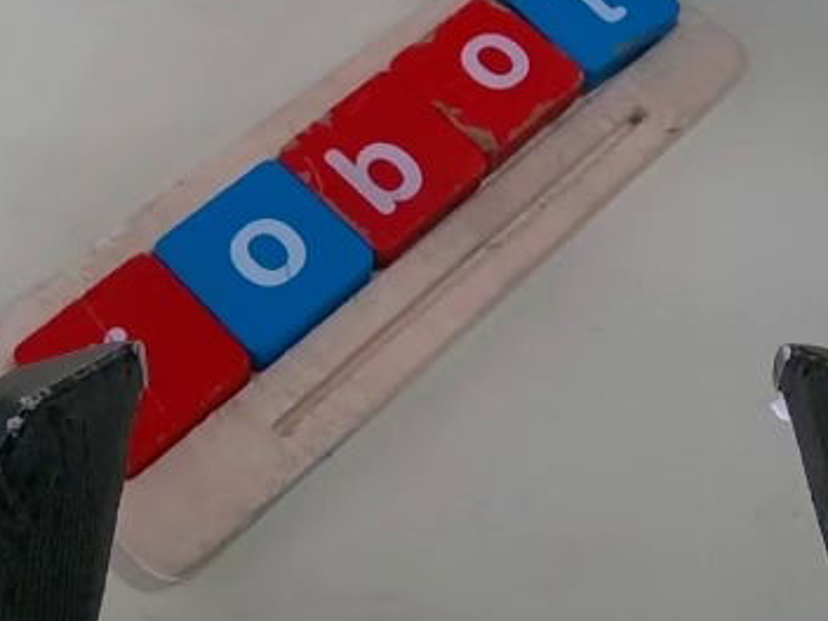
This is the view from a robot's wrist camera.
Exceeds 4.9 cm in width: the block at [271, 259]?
No
